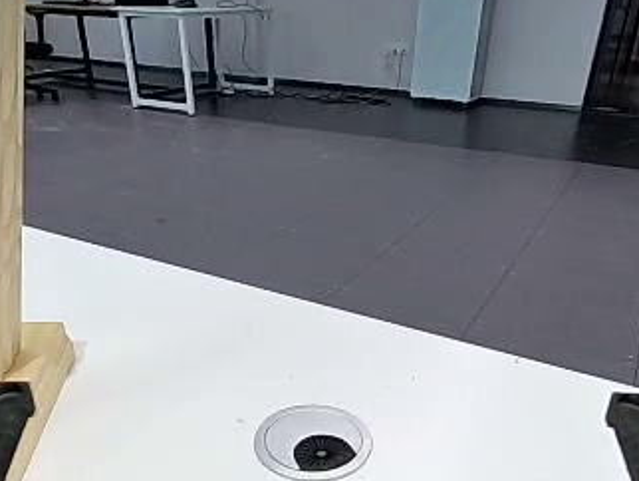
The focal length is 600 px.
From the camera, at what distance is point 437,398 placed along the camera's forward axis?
31.7 centimetres

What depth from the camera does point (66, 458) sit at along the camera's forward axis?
26.8 centimetres

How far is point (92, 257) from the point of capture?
19.18 inches

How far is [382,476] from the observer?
0.260m

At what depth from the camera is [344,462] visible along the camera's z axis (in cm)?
26.8

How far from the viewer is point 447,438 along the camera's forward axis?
28.6cm

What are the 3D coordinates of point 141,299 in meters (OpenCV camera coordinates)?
(-0.124, 0.041, 0.423)

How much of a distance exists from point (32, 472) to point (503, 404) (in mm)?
236

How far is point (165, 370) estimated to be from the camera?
339 millimetres

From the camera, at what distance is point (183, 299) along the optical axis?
1.391ft

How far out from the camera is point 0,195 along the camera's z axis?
267 mm

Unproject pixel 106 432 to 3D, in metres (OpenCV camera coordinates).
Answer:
(-0.106, 0.094, 0.287)

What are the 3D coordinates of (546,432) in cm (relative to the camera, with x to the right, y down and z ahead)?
(11.5, 9.6, 29.2)
